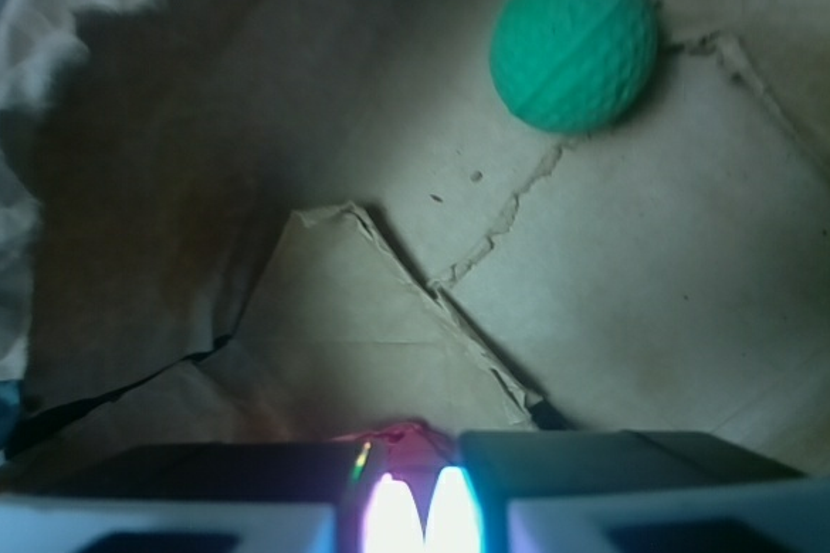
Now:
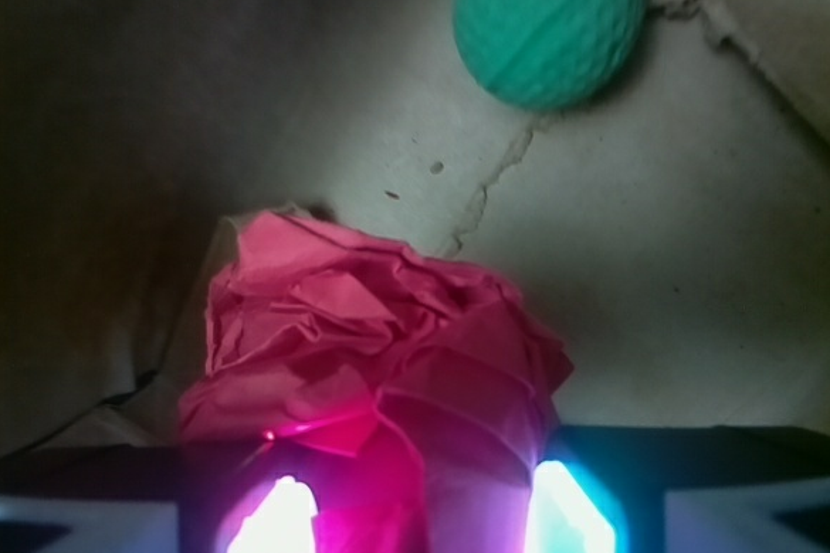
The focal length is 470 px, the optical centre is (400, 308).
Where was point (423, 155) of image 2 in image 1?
[465, 165]
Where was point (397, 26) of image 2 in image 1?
[449, 53]
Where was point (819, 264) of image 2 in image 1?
[821, 283]
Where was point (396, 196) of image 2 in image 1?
[440, 199]
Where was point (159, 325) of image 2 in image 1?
[236, 298]
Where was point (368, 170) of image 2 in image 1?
[417, 176]
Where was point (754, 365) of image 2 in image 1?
[754, 372]
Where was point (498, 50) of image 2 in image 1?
[525, 84]
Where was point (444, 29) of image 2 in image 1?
[489, 56]
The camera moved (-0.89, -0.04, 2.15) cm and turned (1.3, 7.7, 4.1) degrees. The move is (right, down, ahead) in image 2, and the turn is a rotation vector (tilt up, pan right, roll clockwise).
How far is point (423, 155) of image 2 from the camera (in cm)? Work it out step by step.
In image 1: (465, 165)
Lens distortion: small
With the camera's turn undone = (465, 165) rotated by (-1.3, -7.7, -4.1) degrees = (391, 176)
Shift in x = 391 - 423 = -32 px
Pixels from centre = 391 - 400 = -9 px
Depth = (focal length * move right - pixels from centre * move ahead) / shift = (470 * (-0.89) - (-9) * 2.15) / (-32) = (-418.3 - (-19.35)) / (-32) = -398.95 / (-32) = 12.5 cm
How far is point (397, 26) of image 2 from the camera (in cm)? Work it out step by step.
In image 1: (449, 53)
Lens distortion: too large to triangulate
Depth by eye ~ 12.2 cm
